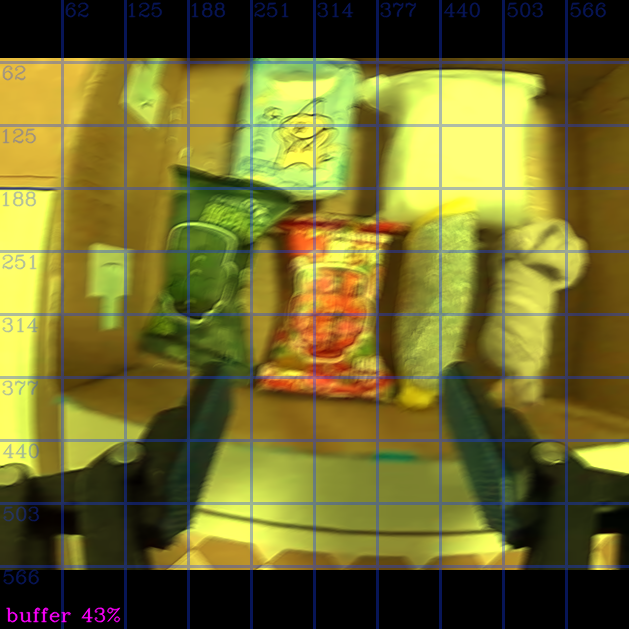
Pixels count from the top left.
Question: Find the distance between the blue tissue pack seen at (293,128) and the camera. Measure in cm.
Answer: approximately 24.7 centimetres

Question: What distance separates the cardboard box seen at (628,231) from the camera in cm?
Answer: approximately 21.8 centimetres

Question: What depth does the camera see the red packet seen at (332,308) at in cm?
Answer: approximately 24.6 centimetres

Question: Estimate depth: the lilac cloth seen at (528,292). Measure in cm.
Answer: approximately 23.3 centimetres

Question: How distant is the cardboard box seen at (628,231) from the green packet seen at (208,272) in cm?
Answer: approximately 26.6 centimetres

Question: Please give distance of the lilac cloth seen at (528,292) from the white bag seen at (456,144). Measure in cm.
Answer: approximately 9.8 centimetres

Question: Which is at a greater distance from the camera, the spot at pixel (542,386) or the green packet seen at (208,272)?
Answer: the spot at pixel (542,386)

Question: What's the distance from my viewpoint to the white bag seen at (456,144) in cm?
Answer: approximately 22.0 centimetres

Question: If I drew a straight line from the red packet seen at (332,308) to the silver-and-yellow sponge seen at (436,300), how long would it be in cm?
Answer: approximately 6.0 centimetres

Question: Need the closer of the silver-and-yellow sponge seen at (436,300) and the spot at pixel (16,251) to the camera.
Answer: the silver-and-yellow sponge seen at (436,300)

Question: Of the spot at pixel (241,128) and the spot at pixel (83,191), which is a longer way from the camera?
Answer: the spot at pixel (241,128)

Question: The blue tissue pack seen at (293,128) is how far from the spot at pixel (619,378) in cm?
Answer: approximately 26.7 centimetres

